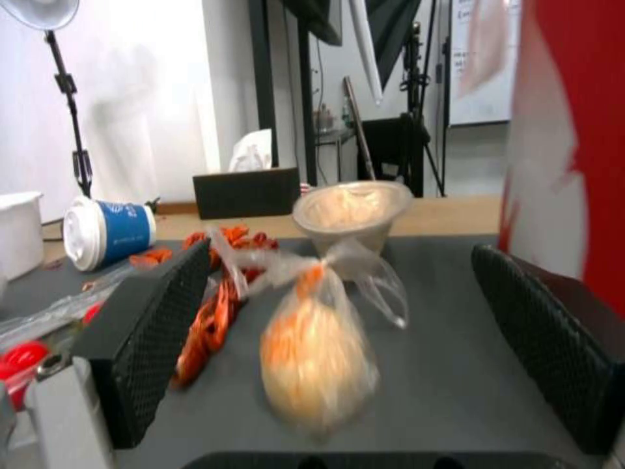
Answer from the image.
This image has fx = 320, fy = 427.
Does the spot at (488,391) appear closer to the camera than the spot at (170,167) in this picture? Yes or no?
yes
Depth reading at the spot at (308,125) in mm? Tell me briefly.
1361 millimeters or so.
From the camera, how far is the spot at (234,170) in mm? Tell me briefly.
784 millimeters from the camera.
Say which is nearer to the lens: the spot at (279,238) or the spot at (152,376). Tell me briefly.
The spot at (152,376) sits closer.
